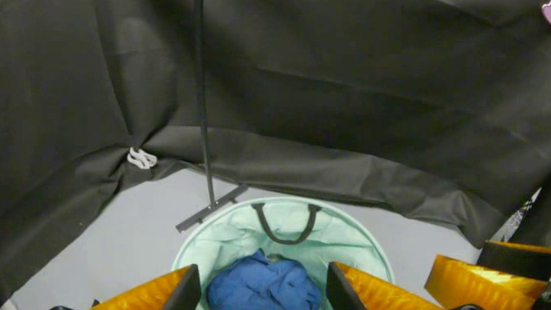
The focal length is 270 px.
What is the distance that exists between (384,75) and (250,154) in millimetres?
529

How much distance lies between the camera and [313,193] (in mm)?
932

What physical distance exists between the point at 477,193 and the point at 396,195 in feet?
1.358

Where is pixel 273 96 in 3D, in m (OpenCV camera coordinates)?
(-0.005, -0.185, 0.706)

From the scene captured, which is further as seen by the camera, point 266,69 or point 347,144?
point 347,144

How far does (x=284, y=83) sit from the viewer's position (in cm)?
66.9

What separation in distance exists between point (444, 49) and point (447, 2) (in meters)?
0.141

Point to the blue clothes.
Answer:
[264,296]

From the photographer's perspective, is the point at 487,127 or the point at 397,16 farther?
the point at 487,127

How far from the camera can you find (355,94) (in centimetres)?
65.8

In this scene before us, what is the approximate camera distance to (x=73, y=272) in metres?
0.649

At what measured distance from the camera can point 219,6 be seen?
52.1cm

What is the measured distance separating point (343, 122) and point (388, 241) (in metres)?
0.519

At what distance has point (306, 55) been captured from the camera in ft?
1.947

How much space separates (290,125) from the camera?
2.569ft

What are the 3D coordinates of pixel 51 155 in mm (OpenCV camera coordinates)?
(-780, -4, 661)

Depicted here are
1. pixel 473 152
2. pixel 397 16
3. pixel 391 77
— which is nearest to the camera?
pixel 397 16

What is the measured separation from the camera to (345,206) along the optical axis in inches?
36.86
